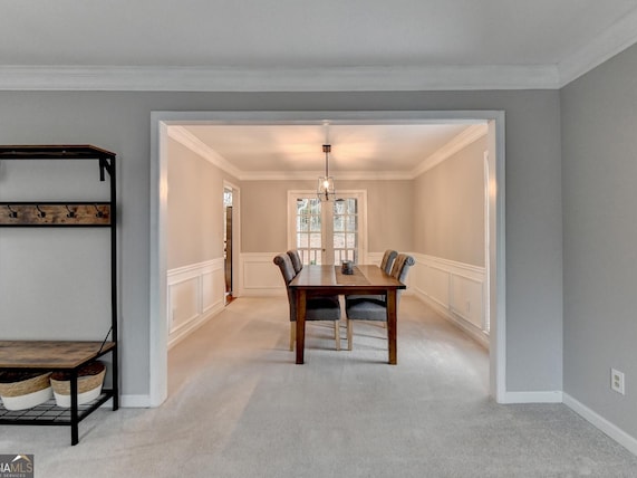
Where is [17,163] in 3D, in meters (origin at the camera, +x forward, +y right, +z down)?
(2.50, -2.04, -0.51)

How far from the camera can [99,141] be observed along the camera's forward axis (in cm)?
252

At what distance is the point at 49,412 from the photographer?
237 centimetres

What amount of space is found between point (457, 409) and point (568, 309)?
0.99m

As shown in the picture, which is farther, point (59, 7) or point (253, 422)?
point (253, 422)

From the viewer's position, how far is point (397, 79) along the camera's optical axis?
2.51 meters

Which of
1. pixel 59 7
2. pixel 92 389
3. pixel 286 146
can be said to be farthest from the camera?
pixel 286 146

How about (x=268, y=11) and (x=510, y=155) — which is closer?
(x=268, y=11)

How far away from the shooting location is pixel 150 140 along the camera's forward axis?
99.2 inches

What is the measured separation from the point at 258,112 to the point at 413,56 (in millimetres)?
1079

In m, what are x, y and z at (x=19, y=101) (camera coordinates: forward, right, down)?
(2.51, -2.03, -0.94)

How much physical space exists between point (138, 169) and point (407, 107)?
6.20 feet

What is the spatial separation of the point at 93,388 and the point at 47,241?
1.04 metres

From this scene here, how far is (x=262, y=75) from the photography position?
2512 millimetres

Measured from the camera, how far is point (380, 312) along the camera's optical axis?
3532 mm

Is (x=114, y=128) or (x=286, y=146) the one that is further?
(x=286, y=146)

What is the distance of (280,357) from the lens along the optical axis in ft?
11.3

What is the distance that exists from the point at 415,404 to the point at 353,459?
2.50 feet

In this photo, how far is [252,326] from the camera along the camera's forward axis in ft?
15.1

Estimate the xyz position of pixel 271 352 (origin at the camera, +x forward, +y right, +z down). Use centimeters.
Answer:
(361, -46, 111)

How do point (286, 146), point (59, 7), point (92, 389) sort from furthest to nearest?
point (286, 146) > point (92, 389) > point (59, 7)

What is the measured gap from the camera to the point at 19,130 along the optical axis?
252 cm

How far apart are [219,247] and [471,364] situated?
3.76m
